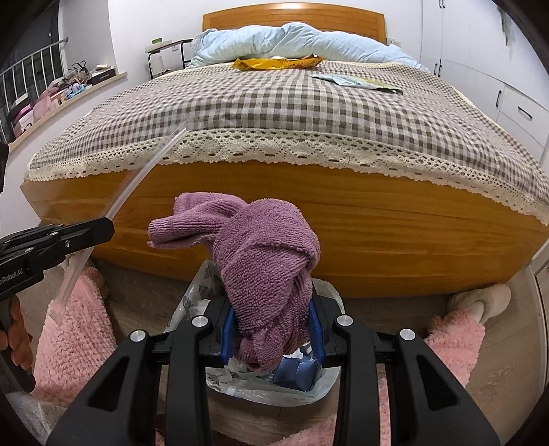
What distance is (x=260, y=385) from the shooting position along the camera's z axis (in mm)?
265

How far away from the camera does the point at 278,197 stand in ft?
0.801

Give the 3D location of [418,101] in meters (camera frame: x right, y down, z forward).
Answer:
(0.238, -0.205, 0.238)

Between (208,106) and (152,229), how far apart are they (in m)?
0.152

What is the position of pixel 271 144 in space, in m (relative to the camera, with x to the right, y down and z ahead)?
(-0.002, -0.081, 0.195)

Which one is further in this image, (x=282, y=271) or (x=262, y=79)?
(x=262, y=79)

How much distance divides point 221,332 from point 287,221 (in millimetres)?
57

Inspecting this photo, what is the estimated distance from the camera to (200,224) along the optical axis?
112mm

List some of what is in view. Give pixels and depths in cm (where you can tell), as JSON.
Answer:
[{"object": "bed", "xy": [366, 229], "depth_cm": 26.1}, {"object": "pink pants", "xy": [76, 326]}, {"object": "yellow wrapper", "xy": [278, 63], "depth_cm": 36.3}, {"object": "lined trash bin", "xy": [275, 388], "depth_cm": 25.4}, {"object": "knotted purple cloth", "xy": [261, 261], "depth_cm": 8.7}, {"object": "pale flat packet", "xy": [357, 81], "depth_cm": 25.5}]

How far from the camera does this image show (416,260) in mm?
302

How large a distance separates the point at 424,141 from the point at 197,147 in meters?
0.245

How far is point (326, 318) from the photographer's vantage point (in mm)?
80

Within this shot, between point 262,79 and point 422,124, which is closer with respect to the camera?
point 422,124

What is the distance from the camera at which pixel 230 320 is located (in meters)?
0.080

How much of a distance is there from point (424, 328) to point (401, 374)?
0.552 metres

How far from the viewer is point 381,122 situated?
175 mm

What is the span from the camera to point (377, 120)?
17.6 centimetres

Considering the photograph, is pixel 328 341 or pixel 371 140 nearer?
pixel 328 341
